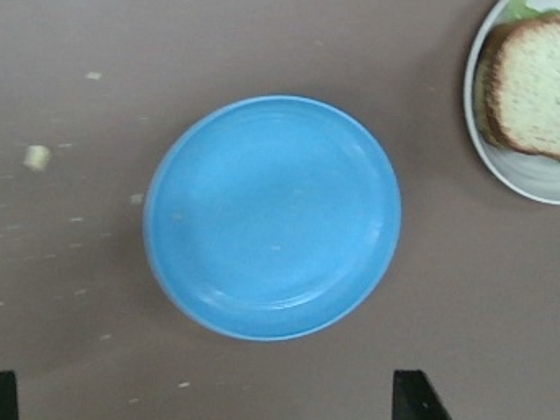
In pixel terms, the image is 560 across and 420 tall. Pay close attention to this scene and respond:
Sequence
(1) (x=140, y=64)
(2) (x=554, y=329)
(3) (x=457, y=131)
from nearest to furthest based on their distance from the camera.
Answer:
(1) (x=140, y=64), (3) (x=457, y=131), (2) (x=554, y=329)

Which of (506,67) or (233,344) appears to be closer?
(506,67)

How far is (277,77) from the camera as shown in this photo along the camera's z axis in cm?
48.8

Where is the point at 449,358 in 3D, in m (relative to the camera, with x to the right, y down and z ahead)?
(0.151, 0.132, 0.591)

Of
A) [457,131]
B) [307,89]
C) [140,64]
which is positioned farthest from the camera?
[457,131]

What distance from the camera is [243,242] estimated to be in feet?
1.697

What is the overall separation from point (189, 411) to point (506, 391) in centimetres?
29.1

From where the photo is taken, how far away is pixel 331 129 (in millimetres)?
497

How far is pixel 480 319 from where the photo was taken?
0.586 metres

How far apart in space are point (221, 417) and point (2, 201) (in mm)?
261

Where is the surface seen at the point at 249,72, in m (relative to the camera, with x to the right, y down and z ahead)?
(-0.024, -0.107, 0.483)

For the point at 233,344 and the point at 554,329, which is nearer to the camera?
the point at 233,344

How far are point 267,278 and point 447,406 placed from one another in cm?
21.6

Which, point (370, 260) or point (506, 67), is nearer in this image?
point (506, 67)

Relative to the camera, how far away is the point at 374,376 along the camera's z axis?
1.910 ft

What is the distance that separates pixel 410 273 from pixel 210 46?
10.15 inches

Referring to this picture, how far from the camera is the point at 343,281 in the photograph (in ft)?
1.769

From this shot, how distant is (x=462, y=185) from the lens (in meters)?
0.546

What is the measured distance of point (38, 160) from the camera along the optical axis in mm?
472

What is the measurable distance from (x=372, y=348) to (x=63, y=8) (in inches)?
14.99

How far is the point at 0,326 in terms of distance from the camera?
0.505 m

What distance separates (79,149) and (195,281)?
13.9 cm

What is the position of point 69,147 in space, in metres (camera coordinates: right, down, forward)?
(-0.160, -0.048, 0.473)
